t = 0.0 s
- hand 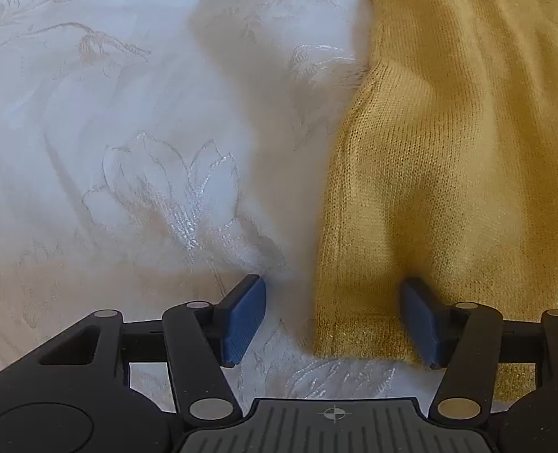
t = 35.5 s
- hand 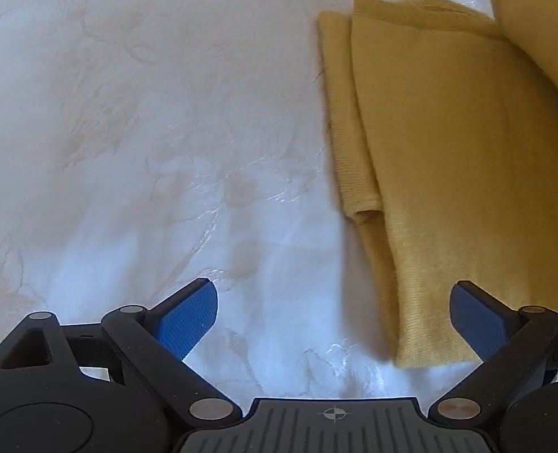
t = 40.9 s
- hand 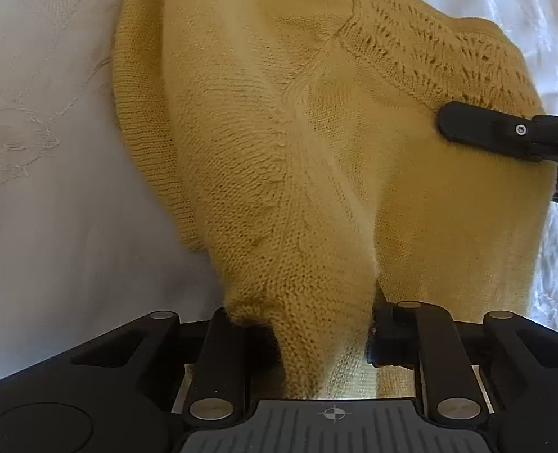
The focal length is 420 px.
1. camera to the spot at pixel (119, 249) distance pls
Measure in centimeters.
approx. 13.0 cm
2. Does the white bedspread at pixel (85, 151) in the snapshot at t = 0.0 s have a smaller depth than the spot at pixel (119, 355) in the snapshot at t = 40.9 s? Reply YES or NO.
NO
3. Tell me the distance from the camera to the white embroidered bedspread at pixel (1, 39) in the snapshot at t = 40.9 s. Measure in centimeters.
approx. 11.1 cm
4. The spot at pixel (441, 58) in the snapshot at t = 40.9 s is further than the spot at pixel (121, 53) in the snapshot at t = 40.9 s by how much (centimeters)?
approx. 5.3 cm
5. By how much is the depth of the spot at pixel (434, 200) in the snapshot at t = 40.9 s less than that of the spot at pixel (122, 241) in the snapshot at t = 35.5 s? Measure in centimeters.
4.1 cm
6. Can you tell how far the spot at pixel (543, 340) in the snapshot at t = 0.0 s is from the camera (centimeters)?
approx. 7.9 cm
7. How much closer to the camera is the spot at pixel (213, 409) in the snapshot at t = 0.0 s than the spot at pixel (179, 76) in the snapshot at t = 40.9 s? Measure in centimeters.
5.7 cm
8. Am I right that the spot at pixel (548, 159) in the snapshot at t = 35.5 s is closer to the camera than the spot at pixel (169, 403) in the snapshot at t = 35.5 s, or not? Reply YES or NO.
NO
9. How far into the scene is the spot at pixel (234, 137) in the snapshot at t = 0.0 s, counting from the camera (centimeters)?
approx. 15.8 cm
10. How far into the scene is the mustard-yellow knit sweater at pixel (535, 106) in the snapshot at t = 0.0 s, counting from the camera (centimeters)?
approx. 16.0 cm
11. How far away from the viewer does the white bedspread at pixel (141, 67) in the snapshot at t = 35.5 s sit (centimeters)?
approx. 25.9 cm
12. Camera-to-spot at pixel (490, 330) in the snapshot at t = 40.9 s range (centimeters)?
approx. 8.7 cm
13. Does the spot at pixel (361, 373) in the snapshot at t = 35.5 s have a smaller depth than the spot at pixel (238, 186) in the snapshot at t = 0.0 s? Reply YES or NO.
NO
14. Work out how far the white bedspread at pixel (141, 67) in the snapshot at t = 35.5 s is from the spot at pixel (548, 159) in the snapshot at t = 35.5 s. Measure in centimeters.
approx. 28.0 cm
